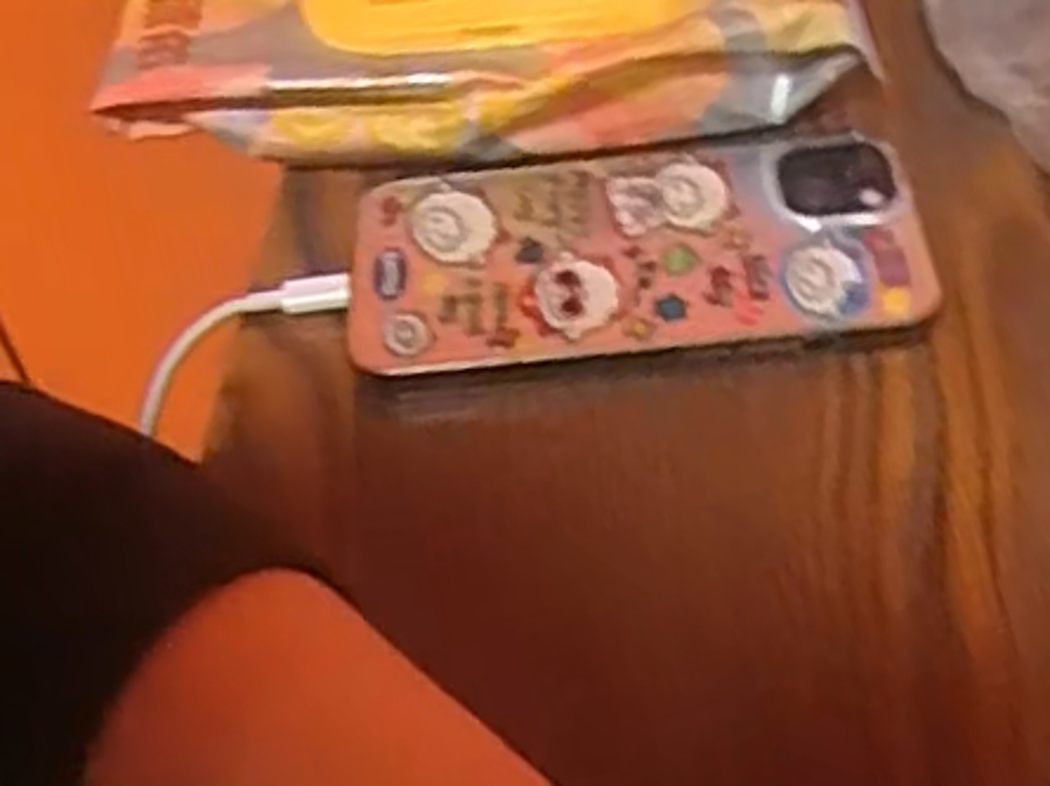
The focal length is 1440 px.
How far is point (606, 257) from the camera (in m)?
0.379
